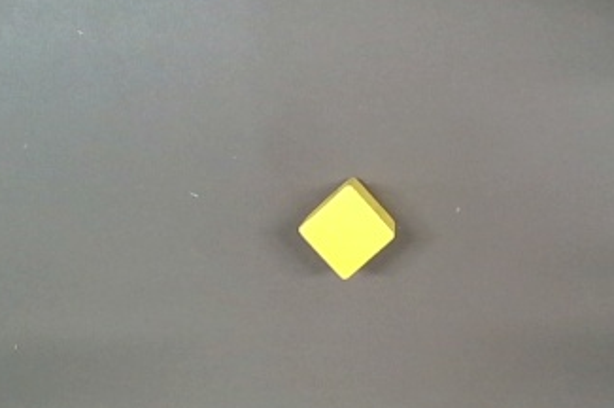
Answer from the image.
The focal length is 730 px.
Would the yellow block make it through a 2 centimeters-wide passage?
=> nope
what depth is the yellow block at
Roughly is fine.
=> roughly 50 centimeters
